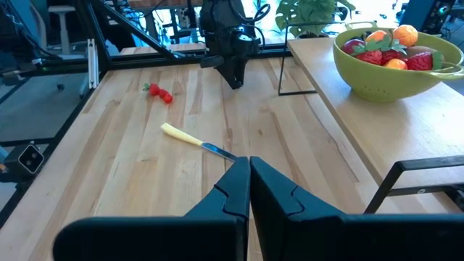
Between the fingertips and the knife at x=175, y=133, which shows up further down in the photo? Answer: the fingertips
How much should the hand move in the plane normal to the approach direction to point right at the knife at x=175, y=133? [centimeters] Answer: left: 13.1 cm; down: 13.1 cm
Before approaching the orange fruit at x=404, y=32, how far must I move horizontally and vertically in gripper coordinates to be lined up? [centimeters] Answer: right: 20.7 cm; up: 6.7 cm
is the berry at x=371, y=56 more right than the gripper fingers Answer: yes
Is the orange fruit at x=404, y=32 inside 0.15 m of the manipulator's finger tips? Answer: no
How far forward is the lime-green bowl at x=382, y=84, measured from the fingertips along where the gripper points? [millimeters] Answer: 198 mm
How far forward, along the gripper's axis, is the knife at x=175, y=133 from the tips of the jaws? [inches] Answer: 15.0 in
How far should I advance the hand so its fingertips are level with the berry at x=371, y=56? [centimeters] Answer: 21.6 cm
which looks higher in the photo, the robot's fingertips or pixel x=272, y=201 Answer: the robot's fingertips
